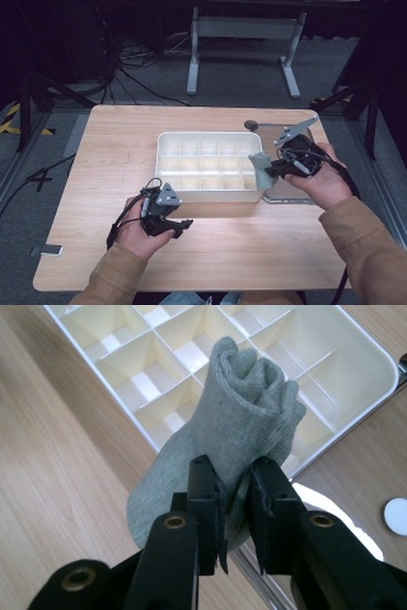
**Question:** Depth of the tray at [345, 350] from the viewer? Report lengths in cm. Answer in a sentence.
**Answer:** I'd estimate 24.9 centimetres.

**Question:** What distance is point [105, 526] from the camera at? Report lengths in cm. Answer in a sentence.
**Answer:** I'd estimate 24.9 centimetres.

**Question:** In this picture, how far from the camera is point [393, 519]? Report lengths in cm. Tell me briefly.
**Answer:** Approximately 26.1 centimetres.

